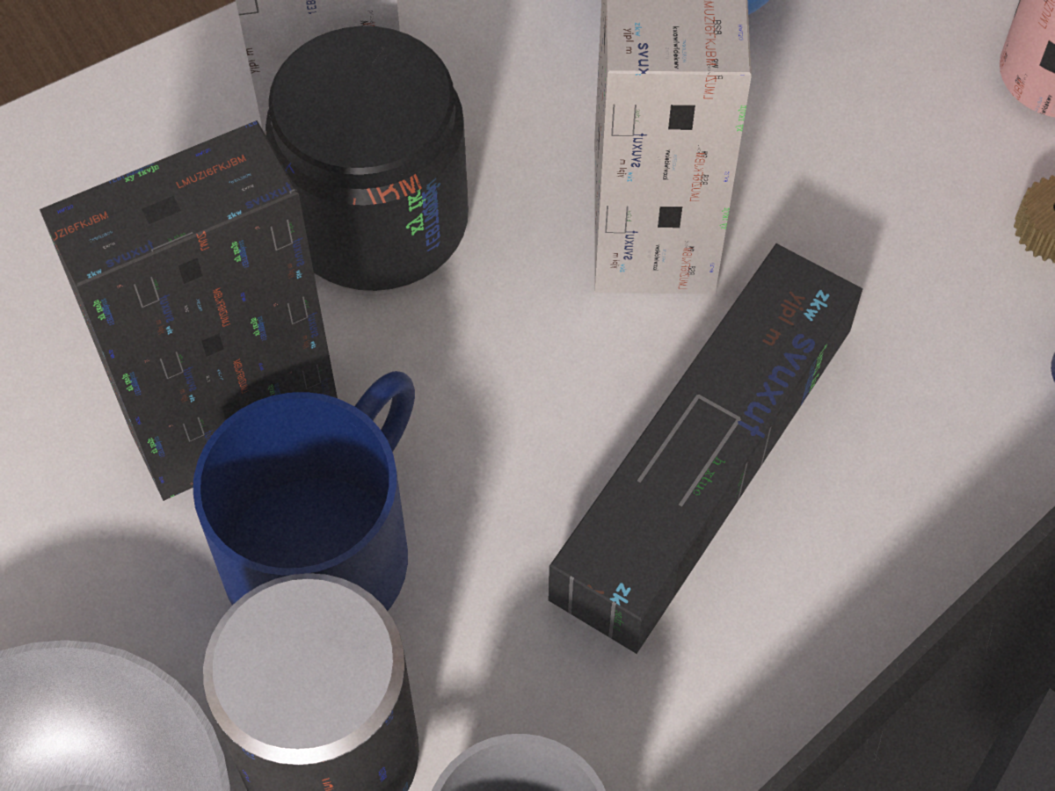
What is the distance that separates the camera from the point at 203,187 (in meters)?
0.692

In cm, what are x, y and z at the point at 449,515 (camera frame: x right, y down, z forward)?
(-3.5, 5.4, 82.8)

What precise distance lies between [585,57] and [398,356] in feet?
0.651

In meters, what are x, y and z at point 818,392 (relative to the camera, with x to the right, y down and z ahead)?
(0.134, -0.001, 0.857)

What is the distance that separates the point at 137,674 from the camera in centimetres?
74.4

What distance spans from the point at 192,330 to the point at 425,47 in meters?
0.186

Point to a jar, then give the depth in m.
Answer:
(372,155), 0.803 m

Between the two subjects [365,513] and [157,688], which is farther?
[365,513]

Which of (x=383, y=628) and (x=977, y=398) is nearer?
(x=383, y=628)

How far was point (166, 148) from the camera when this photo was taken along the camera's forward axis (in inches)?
36.40

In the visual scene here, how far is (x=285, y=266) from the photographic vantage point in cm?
72.6

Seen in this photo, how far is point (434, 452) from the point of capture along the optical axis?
84.3cm

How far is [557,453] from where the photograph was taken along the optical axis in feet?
2.763

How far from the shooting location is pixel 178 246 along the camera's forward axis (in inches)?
26.85

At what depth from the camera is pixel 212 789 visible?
0.735 metres

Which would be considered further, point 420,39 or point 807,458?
point 420,39

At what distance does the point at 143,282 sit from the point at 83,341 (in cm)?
19.4

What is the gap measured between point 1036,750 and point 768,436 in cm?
19.3

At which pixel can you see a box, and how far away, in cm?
(667, 141), 77.7 cm
